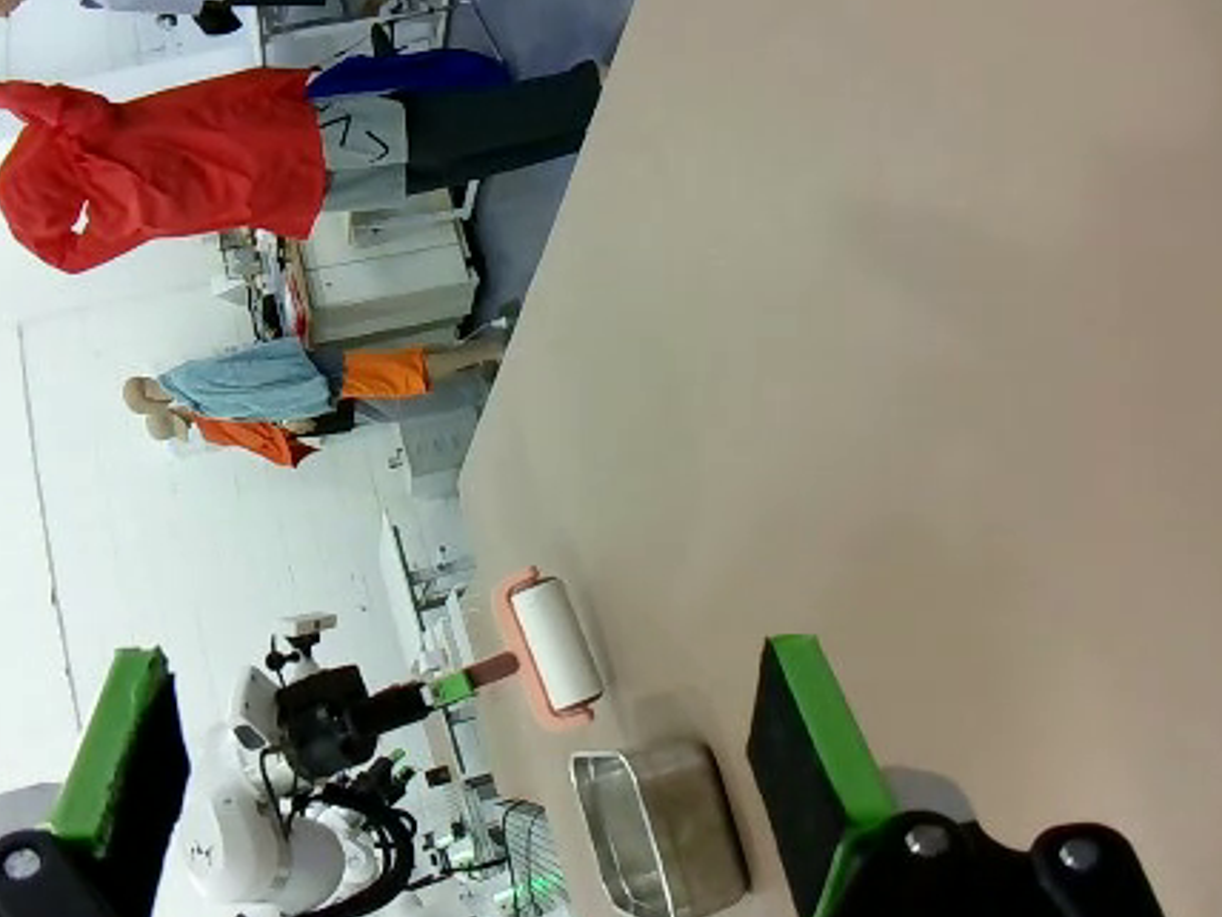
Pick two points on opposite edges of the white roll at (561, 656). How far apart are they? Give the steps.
Actual size ≈ 10.2 cm
Opposite edges: (534, 586), (580, 703)
Apparent size = √((580 − 534)² + (703 − 586)²) = 126 px
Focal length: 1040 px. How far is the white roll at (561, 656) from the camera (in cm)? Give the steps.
Distance = focal length × actual size / apparent size = 1040 × 10.2 / 126 = 84.2 cm
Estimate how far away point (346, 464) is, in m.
5.064
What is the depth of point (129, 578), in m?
4.632
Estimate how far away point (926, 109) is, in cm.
30.5
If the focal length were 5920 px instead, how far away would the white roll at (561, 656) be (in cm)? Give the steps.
Distance = focal length × actual size / apparent size = 5920 × 10.2 / 126 = 479.2 cm
